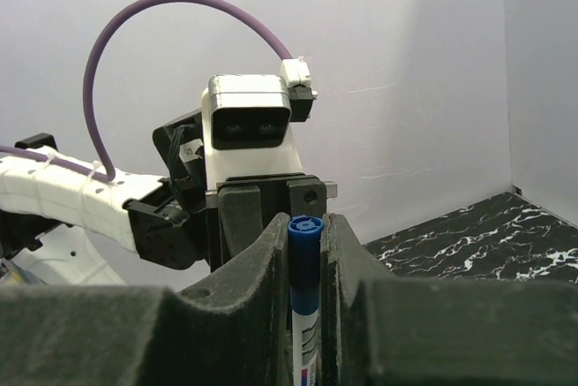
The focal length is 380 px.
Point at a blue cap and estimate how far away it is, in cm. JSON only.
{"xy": [306, 226], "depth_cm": 12.7}
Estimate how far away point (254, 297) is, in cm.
6.9
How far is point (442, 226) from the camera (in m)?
0.843
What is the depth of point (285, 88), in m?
0.206
